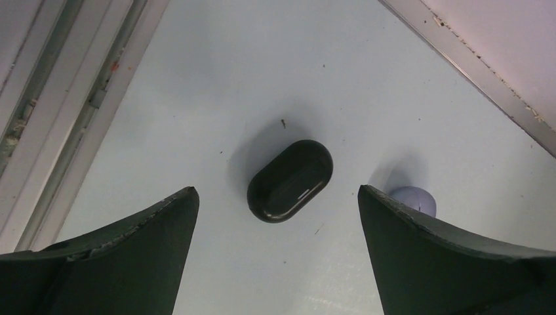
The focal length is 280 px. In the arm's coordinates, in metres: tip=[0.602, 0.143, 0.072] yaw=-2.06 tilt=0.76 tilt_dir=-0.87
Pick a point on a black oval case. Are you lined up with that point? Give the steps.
Black oval case: at (290, 180)
Going straight down, the gripper lands at: (258, 176)
Offset right in the image ~ 0.020 m
Offset up in the image ~ -0.003 m
Image right, in the arm's axes = (cos(yaw), sin(yaw)) = (cos(-2.06), sin(-2.06)) = (-0.470, -0.883)
Image up, in the arm's axes = (-sin(yaw), cos(yaw)) = (0.883, -0.470)
Move = offset right * image right + offset up * image up = 0.020 * (-0.470, -0.883) + (-0.003) * (0.883, -0.470) = (-0.012, -0.016) m
Target = tip + move = (0.602, 0.143) + (-0.012, -0.016) = (0.590, 0.127) m
Length of the move = sqrt((-0.012)**2 + (-0.016)**2) = 0.02000 m
Lined up (within 0.02 m)? 0.02000 >= 0.02, so no
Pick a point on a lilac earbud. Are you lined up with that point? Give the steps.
Lilac earbud: at (410, 195)
Going straight down, the gripper lands at: (258, 176)
Offset right in the image ~ 0.125 m
Offset up in the image ~ -0.025 m
Image right, in the arm's axes = (cos(yaw), sin(yaw)) = (cos(-2.06), sin(-2.06)) = (-0.470, -0.883)
Image up, in the arm's axes = (-sin(yaw), cos(yaw)) = (0.883, -0.470)
Move = offset right * image right + offset up * image up = 0.125 * (-0.470, -0.883) + (-0.025) * (0.883, -0.470) = (-0.081, -0.099) m
Target = tip + move = (0.602, 0.143) + (-0.081, -0.099) = (0.521, 0.044) m
Length of the move = sqrt((-0.081)**2 + (-0.099)**2) = 0.128 m
Lined up (within 0.02 m)? 0.128 >= 0.02, so no
